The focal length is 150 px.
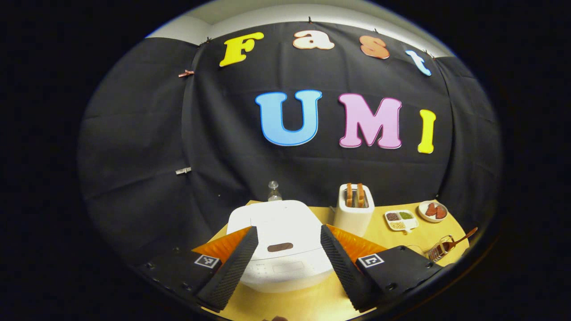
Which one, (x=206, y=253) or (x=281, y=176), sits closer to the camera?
(x=206, y=253)

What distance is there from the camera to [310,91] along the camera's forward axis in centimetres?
60.0

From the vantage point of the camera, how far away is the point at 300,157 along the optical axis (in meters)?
0.696

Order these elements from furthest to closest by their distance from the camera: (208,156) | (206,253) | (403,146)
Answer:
1. (208,156)
2. (403,146)
3. (206,253)

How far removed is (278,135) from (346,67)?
1.832 feet

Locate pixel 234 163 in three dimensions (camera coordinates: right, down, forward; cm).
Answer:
(-27.1, 0.2, 73.9)

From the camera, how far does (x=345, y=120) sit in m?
0.610

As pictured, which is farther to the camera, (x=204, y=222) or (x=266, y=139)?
(x=204, y=222)

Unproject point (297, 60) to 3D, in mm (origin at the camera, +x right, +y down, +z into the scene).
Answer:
(64, -606, 561)

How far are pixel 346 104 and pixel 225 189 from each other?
847 mm

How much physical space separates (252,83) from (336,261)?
813mm

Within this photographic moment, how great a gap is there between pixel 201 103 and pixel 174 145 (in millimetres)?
319

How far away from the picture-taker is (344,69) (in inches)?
20.86

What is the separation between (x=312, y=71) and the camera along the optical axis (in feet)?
1.863

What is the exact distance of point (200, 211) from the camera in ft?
2.615

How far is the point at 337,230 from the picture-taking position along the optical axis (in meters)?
0.124

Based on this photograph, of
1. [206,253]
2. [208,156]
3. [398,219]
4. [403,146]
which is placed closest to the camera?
[206,253]

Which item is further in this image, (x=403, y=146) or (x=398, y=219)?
(x=403, y=146)

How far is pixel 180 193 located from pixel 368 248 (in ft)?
3.039

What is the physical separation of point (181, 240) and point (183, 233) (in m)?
0.057

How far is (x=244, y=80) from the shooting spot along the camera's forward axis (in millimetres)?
628

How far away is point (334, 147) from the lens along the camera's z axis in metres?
0.655

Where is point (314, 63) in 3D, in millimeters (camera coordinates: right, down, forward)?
(152, -580, 551)
